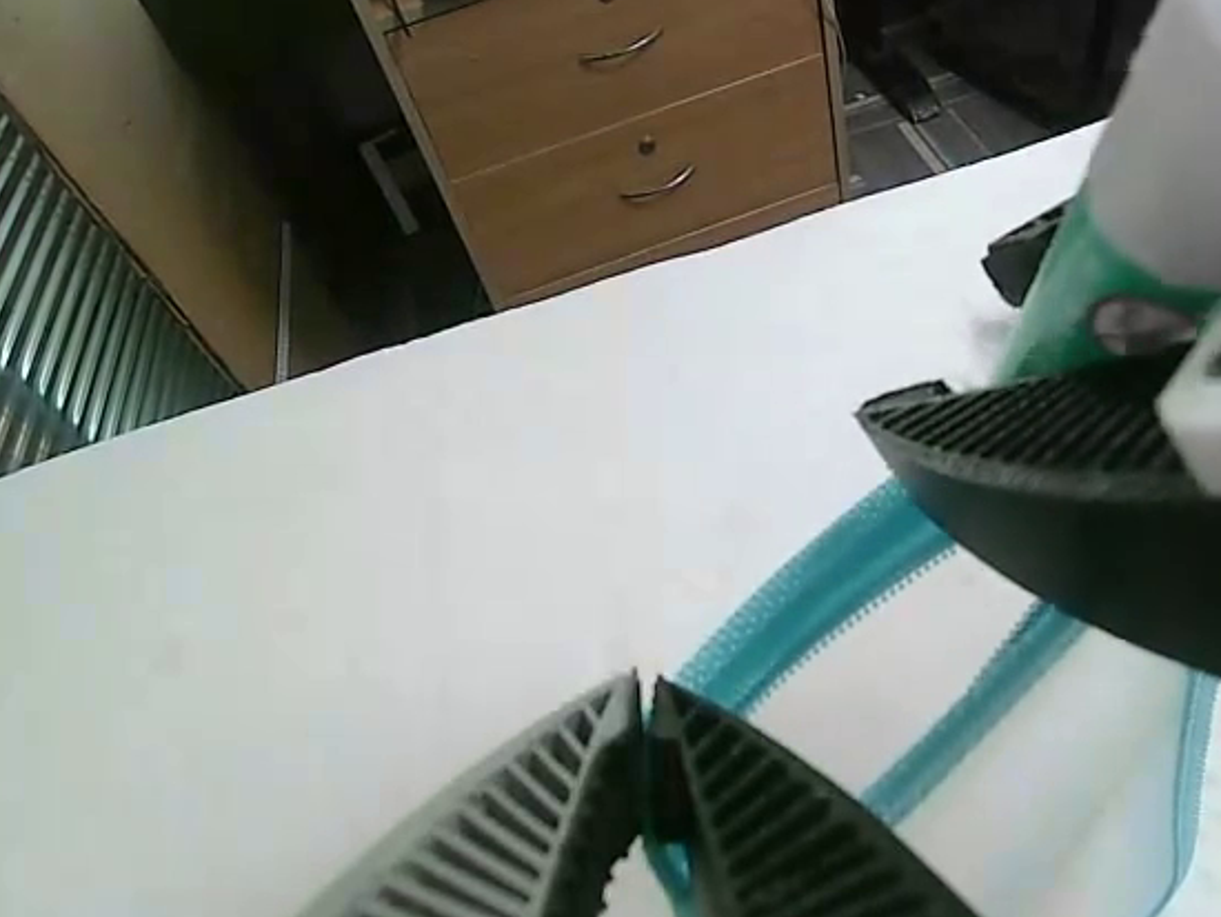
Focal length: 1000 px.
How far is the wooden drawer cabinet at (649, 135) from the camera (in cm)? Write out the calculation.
Actual size: about 68.4 cm
Endpoints: (416, 135), (838, 135)
Size in pixels = 838 - 416 = 422 px
Distance = focal length * actual size / size in pixels = 1000 * 68.4 / 422 = 162.1 cm
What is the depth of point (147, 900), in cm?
43.7
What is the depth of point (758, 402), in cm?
54.7
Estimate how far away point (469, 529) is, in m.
0.537
